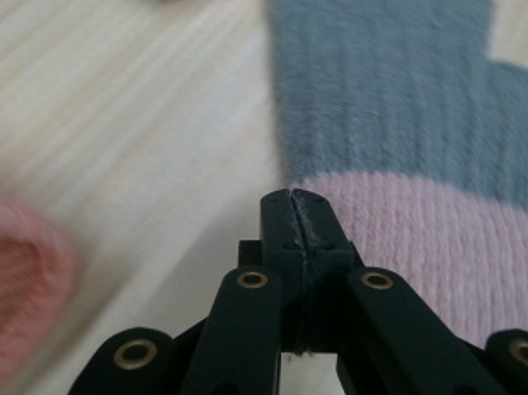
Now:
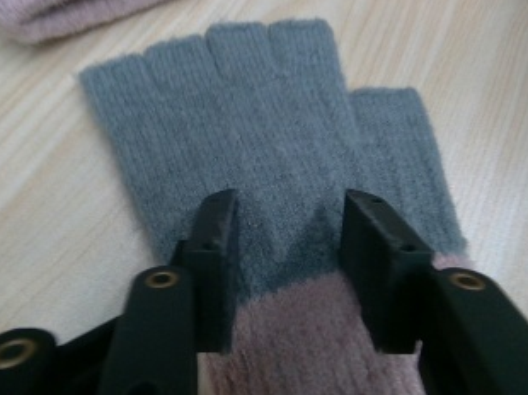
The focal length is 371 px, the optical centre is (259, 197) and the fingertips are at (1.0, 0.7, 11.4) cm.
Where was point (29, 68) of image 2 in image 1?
[159, 13]
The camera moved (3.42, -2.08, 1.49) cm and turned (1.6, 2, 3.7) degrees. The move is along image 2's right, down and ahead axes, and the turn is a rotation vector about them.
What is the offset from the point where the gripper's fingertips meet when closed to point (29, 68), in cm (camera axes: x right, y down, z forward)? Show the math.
Same point in image 1: (159, 13)
Lens distortion: small
Without the rotation = (159, 13) rotated by (-1.6, -2, -3.7) degrees = (135, 31)
Shift in x = 135 - 29 = 106 px
Pixels from centre = 135 - 259 = -124 px
Depth = (focal length * move right - pixels from centre * move ahead) / shift = (371 * 3.42 - (-124) * 1.49) / 106 = (1268.82 - (-184.76)) / 106 = 1453.58 / 106 = 13.7 cm
Right of the camera = (x - centre x) * depth / focal length = (29 - 259) * 13.7 / 371 = -8.5 cm
Down from the camera = (y - centre y) * depth / focal length = (68 - 197) * 13.7 / 371 = -4.8 cm
Offset = (right, down, depth) - fingertips = (-8.5, -4.8, 13.7) - (1.0, 0.7, 11.4) = (-9.5, -5.5, 2.3) cm
Between the fingers? no
